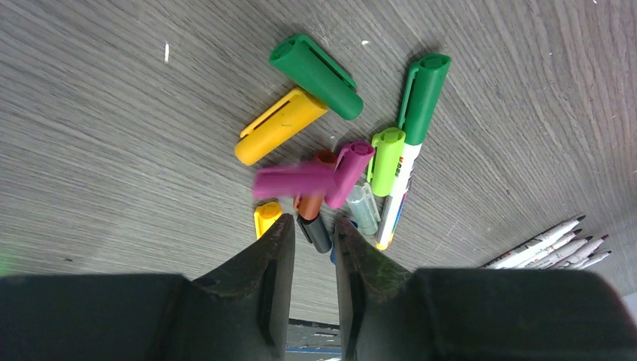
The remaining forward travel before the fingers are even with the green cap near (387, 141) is 0.03 m.
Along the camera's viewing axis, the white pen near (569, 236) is 0.30 m out.
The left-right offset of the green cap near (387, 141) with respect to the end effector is 0.03 m to the right.
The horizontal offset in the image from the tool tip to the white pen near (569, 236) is 0.24 m to the right.
